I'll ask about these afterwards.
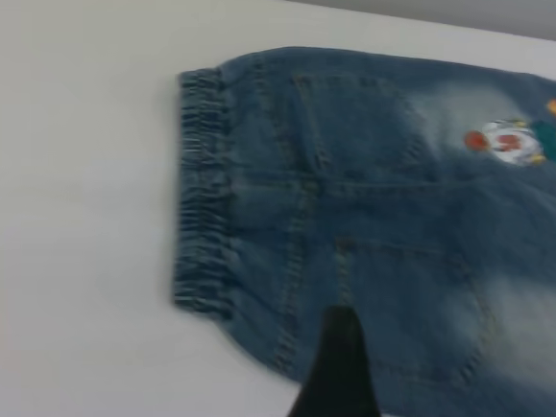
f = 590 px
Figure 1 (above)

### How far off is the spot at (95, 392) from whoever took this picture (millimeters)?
Approx. 349 mm

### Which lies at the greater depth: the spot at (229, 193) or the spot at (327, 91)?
The spot at (327, 91)

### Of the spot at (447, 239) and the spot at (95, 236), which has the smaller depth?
The spot at (95, 236)

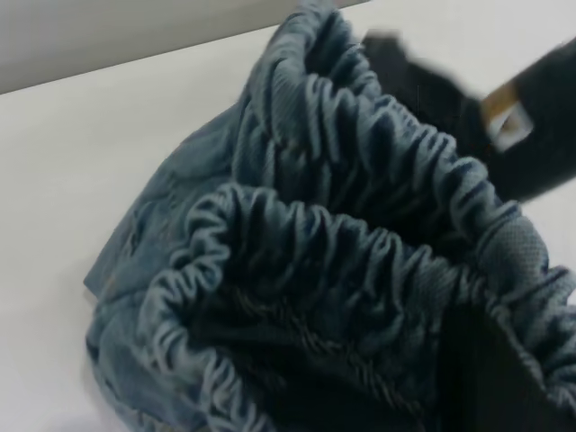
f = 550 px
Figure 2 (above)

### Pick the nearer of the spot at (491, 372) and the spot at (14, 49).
The spot at (491, 372)

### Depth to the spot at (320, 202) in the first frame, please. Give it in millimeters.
Approx. 449 mm

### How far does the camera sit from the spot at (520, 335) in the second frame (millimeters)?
Approx. 111 mm

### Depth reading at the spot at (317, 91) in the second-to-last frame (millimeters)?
Approx. 505 mm

